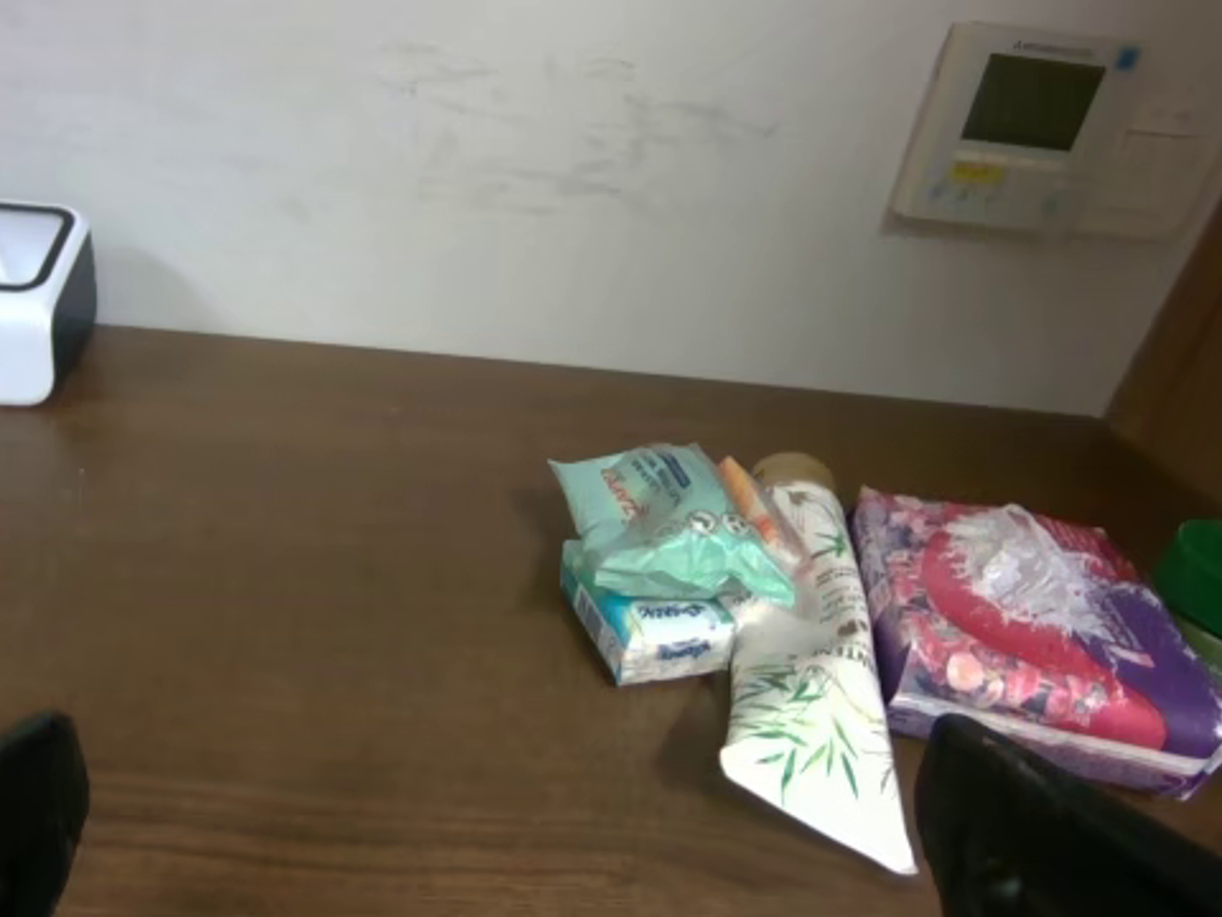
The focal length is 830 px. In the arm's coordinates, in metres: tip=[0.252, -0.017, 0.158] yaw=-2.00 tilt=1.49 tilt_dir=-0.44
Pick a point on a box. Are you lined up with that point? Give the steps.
Box: pixel (1027, 640)
Going straight down, the gripper lands: below the image
Error right in the image ~ 0.218 m
Error up in the image ~ 0.177 m
Image right, in the arm's axes = (cos(yaw), sin(yaw)) = (cos(-2.00), sin(-2.00)) = (-0.416, -0.909)
Image up, in the arm's axes = (-sin(yaw), cos(yaw)) = (0.909, -0.416)
Move = error right * image right + error up * image up = 0.218 * (-0.416, -0.909) + 0.177 * (0.909, -0.416) = (0.070, -0.272) m
Target = tip + move = (0.252, -0.017) + (0.070, -0.272) = (0.322, -0.289) m
Length of the move = sqrt(0.070**2 + (-0.272)**2) = 0.281 m
Lined up (within 0.02 m)? 0.281 >= 0.02, so no
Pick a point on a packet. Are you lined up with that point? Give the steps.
Packet: pixel (670, 546)
Going straight down, the gripper lands: below the image
Error right in the image ~ 0.084 m
Error up in the image ~ 0.212 m
Image right, in the arm's axes = (cos(yaw), sin(yaw)) = (cos(-2.00), sin(-2.00)) = (-0.416, -0.909)
Image up, in the arm's axes = (-sin(yaw), cos(yaw)) = (0.909, -0.416)
Move = error right * image right + error up * image up = 0.084 * (-0.416, -0.909) + 0.212 * (0.909, -0.416) = (0.158, -0.165) m
Target = tip + move = (0.252, -0.017) + (0.158, -0.165) = (0.410, -0.182) m
Length of the move = sqrt(0.158**2 + (-0.165)**2) = 0.228 m
Lined up (within 0.02 m)? 0.228 >= 0.02, so no
